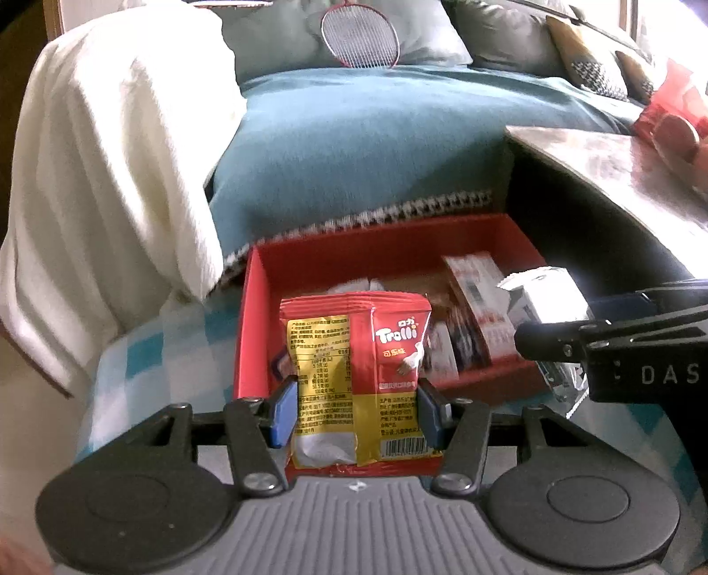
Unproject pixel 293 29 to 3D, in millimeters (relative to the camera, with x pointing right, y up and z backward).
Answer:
(-148, 657, -566)

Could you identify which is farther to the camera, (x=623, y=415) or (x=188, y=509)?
(x=623, y=415)

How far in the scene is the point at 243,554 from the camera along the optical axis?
39 millimetres

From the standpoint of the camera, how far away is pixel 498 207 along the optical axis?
412 mm

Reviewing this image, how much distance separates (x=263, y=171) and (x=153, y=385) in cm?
24.1

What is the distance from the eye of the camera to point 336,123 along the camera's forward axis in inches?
12.40

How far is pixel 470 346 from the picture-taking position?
0.273m

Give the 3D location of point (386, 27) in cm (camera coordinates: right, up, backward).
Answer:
(7.8, 71.9, -62.2)

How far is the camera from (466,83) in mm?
521

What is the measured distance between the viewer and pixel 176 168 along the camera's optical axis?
0.227 m

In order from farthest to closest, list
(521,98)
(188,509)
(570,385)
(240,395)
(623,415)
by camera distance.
(521,98) > (623,415) > (240,395) > (570,385) > (188,509)

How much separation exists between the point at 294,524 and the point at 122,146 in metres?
0.291

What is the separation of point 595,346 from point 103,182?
1.117ft

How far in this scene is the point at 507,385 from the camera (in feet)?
0.745

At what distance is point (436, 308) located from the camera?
31.1 cm

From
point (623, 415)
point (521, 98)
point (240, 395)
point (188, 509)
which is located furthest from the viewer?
point (521, 98)

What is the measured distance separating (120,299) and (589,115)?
2.636 ft

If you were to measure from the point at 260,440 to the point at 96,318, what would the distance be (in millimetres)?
390

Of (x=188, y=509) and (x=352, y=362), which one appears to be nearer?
(x=188, y=509)

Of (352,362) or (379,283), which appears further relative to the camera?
(379,283)

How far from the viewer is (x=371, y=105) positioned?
0.357 metres

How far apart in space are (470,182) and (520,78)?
2.429 feet

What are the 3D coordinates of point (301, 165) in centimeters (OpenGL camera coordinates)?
(-5.2, 13.6, -29.5)
